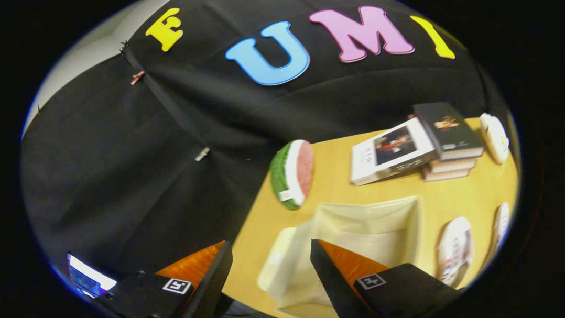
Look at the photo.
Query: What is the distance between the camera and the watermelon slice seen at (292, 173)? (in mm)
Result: 544 mm
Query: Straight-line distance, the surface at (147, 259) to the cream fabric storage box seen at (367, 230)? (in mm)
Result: 924 mm
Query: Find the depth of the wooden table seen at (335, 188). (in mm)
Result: 545 mm
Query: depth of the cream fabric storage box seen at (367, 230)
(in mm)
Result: 326 mm
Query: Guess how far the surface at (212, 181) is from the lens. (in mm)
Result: 928 mm
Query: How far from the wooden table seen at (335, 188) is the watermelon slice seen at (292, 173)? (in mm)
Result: 156 mm
